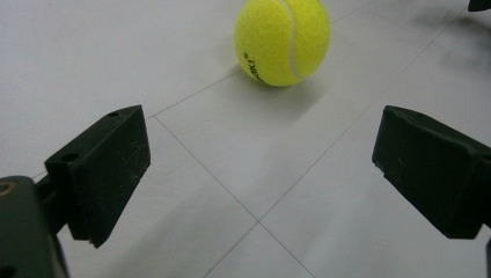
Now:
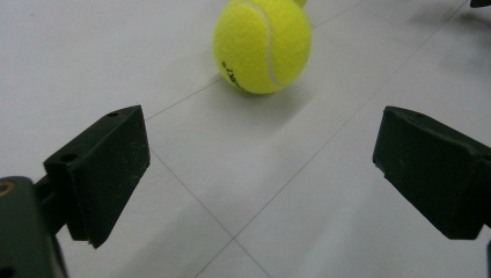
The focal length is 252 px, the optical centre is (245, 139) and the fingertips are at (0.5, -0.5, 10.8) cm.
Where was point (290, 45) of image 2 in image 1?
[312, 38]
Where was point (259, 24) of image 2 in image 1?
[284, 17]
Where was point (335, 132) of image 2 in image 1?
[348, 126]
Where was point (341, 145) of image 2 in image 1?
[354, 138]
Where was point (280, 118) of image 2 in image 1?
[295, 112]
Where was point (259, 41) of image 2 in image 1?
[283, 33]
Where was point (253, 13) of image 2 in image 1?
[277, 6]
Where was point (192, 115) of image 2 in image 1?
[212, 104]
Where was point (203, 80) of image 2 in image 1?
[222, 71]
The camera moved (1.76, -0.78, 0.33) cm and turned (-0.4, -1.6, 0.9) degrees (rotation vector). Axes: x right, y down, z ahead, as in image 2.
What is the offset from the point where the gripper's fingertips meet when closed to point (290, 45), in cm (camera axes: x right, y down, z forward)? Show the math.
Same point in image 1: (312, 38)
Lens distortion: small
Corrected for the turn = (312, 38) rotated by (0.4, 1.6, -0.9) degrees = (318, 34)
Parallax in x = 318 − 290 = 28 px
Pixels from centre = 318 − 245 = 73 px
Depth = (focal length × move right − pixels from centre × move ahead) ÷ parallax = (252 × 1.76 − 73 × 0.33) ÷ 28 = (443.52 − 24.09) ÷ 28 = 419.43 ÷ 28 = 15.0 cm
Right of the camera = (x − centre x) × depth ÷ focal length = (290 − 245) × 15.0 ÷ 252 = 2.7 cm
Down from the camera = (y − centre y) × depth ÷ focal length = (45 − 139) × 15.0 ÷ 252 = -5.6 cm
From the fingertips = (right, down, depth) − fingertips = (2.7, -5.6, 15.0) − (0.5, -0.5, 10.8) = (2.2, -5.1, 4.2) cm
Between the fingers? no
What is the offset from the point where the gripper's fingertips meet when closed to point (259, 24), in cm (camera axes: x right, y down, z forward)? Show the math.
Same point in image 1: (284, 17)
Lens distortion: small
Corrected for the turn = (284, 17) rotated by (0.4, 1.6, -0.9) degrees = (289, 14)
Parallax in x = 289 − 259 = 30 px
Pixels from centre = 289 − 245 = 44 px
Depth = (focal length × move right − pixels from centre × move ahead) ÷ parallax = (252 × 1.76 − 44 × 0.33) ÷ 30 = (443.52 − 14.52) ÷ 30 = 429 ÷ 30 = 14.3 cm
Right of the camera = (x − centre x) × depth ÷ focal length = (259 − 245) × 14.3 ÷ 252 = 0.8 cm
Down from the camera = (y − centre y) × depth ÷ focal length = (24 − 139) × 14.3 ÷ 252 = -6.5 cm
From the fingertips = (right, down, depth) − fingertips = (0.8, -6.5, 14.3) − (0.5, -0.5, 10.8) = (0.3, -6.0, 3.5) cm
Between the fingers? no
